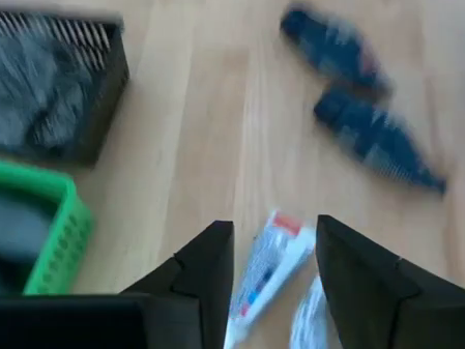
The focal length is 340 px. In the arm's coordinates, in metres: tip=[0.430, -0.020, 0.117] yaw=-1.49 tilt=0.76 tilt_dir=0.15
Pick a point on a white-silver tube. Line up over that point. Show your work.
White-silver tube: at (264, 270)
Going straight down, the gripper lands at: (271, 266)
Error right in the picture ≈ -0.004 m
Error up in the picture ≈ -0.002 m
Picture right, in the arm's axes = (cos(yaw), sin(yaw)) = (cos(-1.49), sin(-1.49)) = (0.081, -0.997)
Picture up, in the arm's axes = (-sin(yaw), cos(yaw)) = (0.997, 0.081)
Move = error right · picture right + error up · picture up = -0.004 · (0.081, -0.997) + (-0.002) · (0.997, 0.081) = (-0.002, 0.004) m
New position = tip + move = (0.430, -0.020) + (-0.002, 0.004) = (0.428, -0.016) m
Length of the move = √((-0.002)² + 0.004²) = 0.004 m
Lined up before the move (within 0.02 m)? 0.004 < 0.02, so yes
